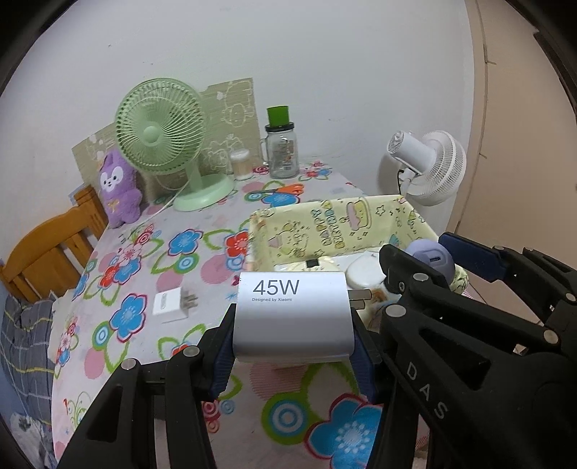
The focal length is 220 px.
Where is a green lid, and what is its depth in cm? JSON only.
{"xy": [278, 116], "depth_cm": 45.1}
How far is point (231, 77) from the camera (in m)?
0.450
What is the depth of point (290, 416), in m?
0.173
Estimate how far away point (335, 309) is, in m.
0.101
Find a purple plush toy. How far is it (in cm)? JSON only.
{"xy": [117, 188], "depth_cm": 44.1}
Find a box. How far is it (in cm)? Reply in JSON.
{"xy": [325, 227], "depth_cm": 27.4}
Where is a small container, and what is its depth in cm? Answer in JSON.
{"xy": [242, 166], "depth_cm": 55.9}
